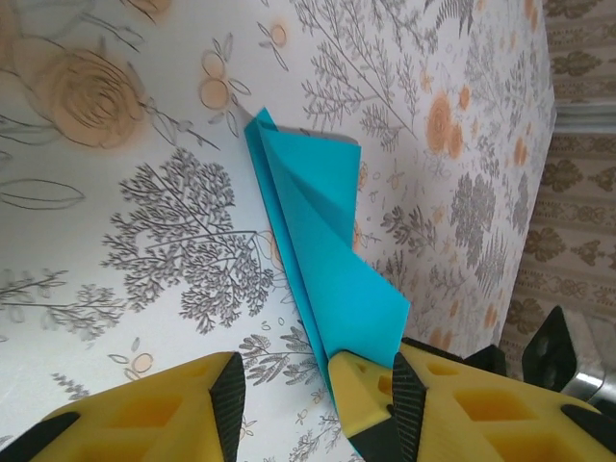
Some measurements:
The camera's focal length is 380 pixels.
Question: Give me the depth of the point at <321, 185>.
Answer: Around 0.191 m.

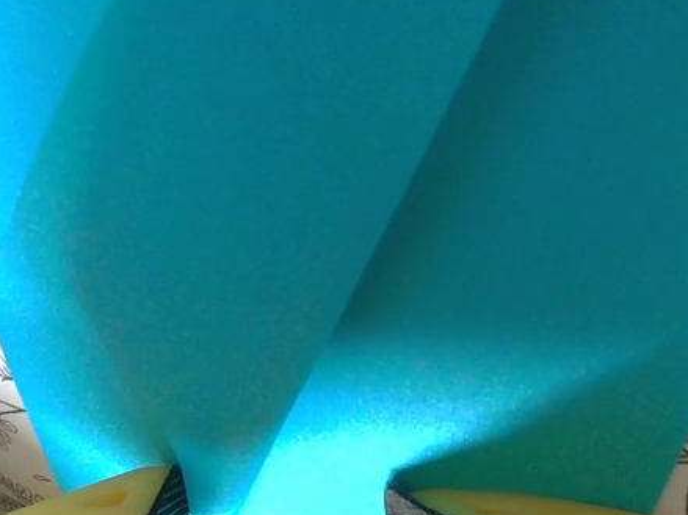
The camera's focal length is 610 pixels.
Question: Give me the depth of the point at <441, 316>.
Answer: Around 0.068 m.

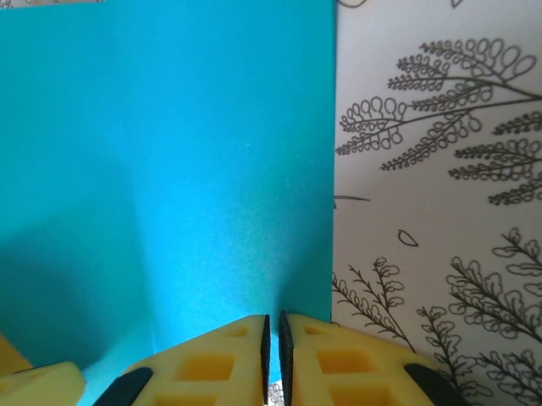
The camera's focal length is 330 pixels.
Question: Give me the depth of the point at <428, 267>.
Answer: Around 0.063 m.

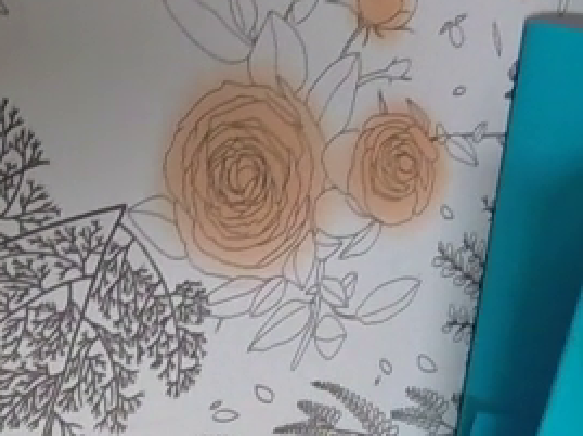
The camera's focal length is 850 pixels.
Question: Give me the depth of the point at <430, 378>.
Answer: Around 0.212 m.

